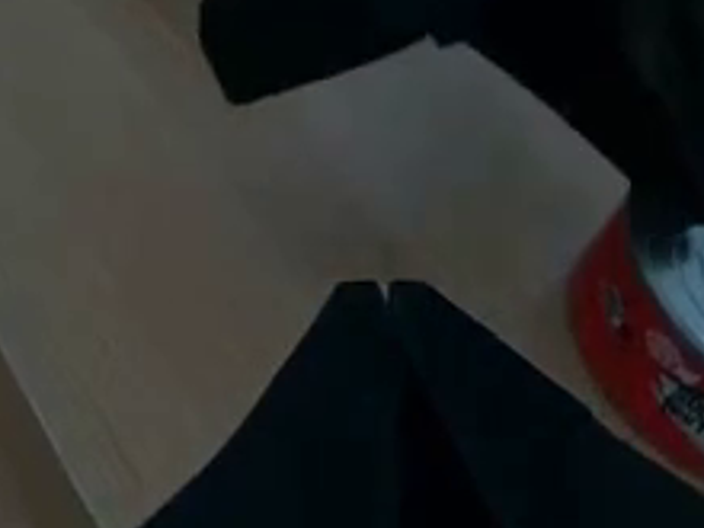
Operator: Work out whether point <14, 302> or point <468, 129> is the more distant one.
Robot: point <468, 129>
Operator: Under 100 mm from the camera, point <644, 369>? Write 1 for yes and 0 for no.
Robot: 0
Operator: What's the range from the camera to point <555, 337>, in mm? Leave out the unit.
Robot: 272
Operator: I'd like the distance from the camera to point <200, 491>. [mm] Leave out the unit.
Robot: 65
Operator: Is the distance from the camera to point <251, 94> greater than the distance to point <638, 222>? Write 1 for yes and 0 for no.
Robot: 0
